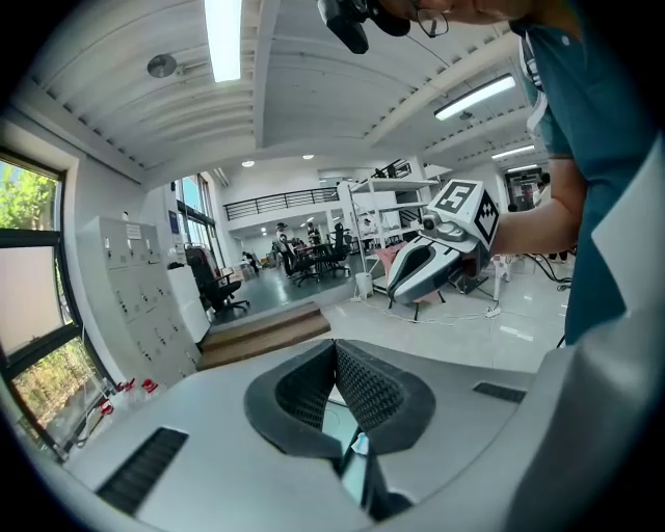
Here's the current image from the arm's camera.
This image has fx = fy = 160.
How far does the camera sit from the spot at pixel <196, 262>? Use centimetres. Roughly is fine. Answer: about 262 centimetres
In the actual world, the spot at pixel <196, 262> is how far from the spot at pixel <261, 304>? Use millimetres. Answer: about 1626 millimetres
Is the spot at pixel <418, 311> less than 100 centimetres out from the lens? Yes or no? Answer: no
